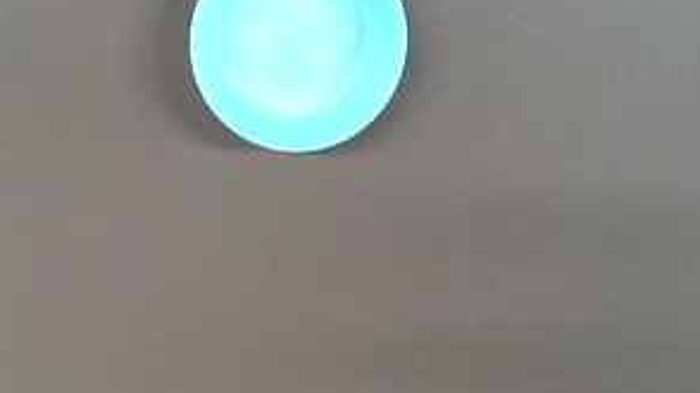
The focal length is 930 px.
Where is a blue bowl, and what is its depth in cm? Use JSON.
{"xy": [298, 29], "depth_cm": 54.2}
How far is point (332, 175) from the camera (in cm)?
57.2
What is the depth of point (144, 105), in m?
0.56
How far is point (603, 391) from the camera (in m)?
0.62
